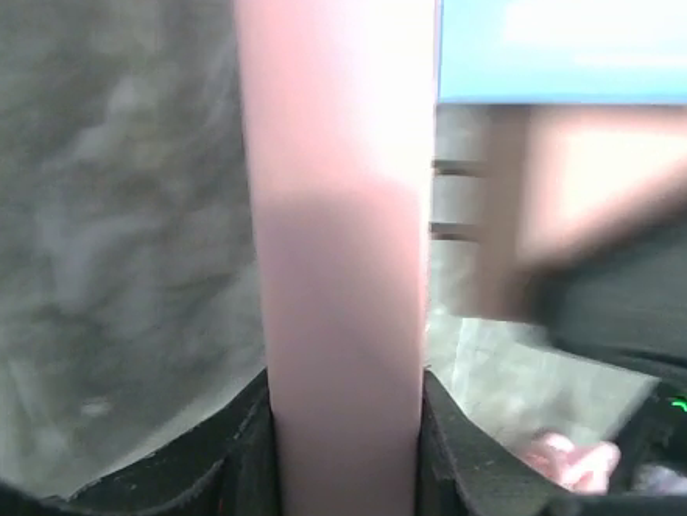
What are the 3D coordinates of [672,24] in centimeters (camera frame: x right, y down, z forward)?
(4.8, -3.4, 8.8)

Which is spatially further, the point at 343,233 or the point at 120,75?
the point at 120,75

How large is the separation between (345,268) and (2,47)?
0.223 ft

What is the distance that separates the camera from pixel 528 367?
11.06 inches

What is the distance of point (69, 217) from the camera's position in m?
0.121

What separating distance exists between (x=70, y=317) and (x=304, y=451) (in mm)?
56

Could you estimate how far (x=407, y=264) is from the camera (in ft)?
0.306

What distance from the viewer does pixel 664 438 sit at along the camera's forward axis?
1.395 feet

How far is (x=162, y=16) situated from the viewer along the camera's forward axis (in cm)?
12.3

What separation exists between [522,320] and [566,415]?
0.252m

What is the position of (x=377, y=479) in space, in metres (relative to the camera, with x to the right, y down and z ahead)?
(0.006, 0.041, 0.111)

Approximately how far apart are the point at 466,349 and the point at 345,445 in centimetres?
13.8

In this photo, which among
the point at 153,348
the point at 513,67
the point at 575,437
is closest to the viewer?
the point at 513,67

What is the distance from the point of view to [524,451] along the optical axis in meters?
0.310

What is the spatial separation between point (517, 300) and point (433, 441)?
0.107 ft

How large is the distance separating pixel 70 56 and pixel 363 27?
60 mm

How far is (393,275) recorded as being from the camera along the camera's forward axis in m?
0.094

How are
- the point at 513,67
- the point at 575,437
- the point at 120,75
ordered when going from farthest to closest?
the point at 575,437 > the point at 120,75 > the point at 513,67

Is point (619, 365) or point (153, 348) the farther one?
point (153, 348)

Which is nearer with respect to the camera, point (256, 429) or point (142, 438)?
point (256, 429)

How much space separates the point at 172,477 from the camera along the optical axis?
0.261ft

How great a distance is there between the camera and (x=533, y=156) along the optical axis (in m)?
0.105

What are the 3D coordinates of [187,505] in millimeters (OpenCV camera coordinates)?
(-18, 28, 68)
